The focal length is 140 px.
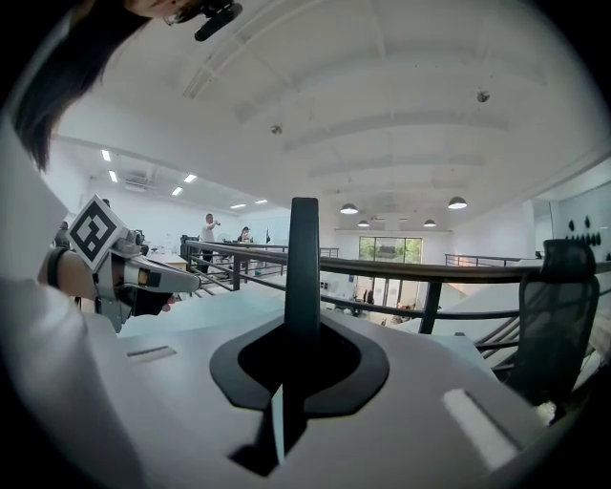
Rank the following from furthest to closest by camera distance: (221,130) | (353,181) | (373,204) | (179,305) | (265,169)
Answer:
1. (373,204)
2. (353,181)
3. (265,169)
4. (221,130)
5. (179,305)

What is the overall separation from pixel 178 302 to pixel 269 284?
592 mm

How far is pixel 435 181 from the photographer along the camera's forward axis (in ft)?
11.815

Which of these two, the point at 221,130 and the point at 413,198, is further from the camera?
the point at 413,198

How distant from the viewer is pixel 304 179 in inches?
179.99

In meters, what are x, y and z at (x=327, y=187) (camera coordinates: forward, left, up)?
(5.072, -0.826, 1.836)

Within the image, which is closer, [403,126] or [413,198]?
[403,126]

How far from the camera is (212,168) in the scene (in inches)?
94.25

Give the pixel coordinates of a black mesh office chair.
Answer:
[558,314]

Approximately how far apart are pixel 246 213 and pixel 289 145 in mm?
3955

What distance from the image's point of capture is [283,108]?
2221mm

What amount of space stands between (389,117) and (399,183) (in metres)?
2.592

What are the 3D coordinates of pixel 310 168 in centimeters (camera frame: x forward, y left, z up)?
(427.7, -17.2, 218.1)

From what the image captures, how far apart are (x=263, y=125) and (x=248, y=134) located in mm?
361

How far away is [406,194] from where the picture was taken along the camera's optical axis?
457.9 cm

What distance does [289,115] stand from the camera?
238.9cm

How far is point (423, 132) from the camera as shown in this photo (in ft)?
7.210

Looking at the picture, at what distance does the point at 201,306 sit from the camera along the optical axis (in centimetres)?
56.0
